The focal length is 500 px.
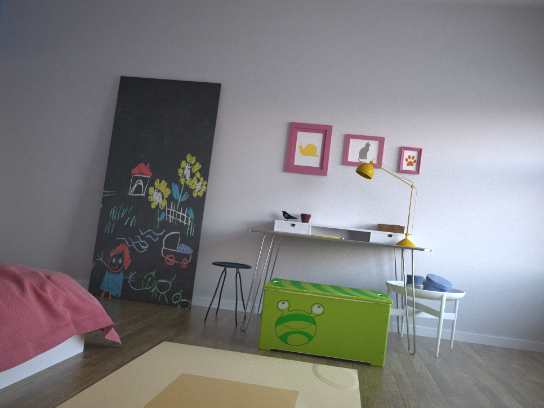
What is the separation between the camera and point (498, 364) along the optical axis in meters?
3.44

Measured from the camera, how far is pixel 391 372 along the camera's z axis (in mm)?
2939

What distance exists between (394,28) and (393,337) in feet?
8.61

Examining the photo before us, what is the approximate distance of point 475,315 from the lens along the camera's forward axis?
4158 mm

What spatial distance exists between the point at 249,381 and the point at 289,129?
2529mm

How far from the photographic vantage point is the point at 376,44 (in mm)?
4402

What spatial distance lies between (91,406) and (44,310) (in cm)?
54

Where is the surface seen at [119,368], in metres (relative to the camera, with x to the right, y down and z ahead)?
(-0.77, 0.83, 2.48)

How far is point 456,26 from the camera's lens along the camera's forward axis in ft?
14.2

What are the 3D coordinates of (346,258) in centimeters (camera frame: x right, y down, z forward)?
(65, 48, 433)

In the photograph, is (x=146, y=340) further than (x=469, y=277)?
No

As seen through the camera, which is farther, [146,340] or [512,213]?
[512,213]

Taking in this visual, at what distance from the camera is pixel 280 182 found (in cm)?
446

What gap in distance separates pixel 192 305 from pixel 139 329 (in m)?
1.14

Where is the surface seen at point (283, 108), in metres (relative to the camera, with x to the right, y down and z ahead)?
(0.10, -0.84, 4.49)

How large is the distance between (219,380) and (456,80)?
3230 mm

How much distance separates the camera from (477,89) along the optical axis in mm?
4262

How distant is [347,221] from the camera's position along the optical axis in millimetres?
4354

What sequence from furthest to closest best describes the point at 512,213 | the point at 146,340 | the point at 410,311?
the point at 512,213
the point at 410,311
the point at 146,340

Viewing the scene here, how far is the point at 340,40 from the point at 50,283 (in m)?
3.22

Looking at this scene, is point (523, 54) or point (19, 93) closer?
point (523, 54)

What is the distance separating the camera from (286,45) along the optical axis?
4.52m

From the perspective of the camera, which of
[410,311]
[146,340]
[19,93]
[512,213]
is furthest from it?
[19,93]
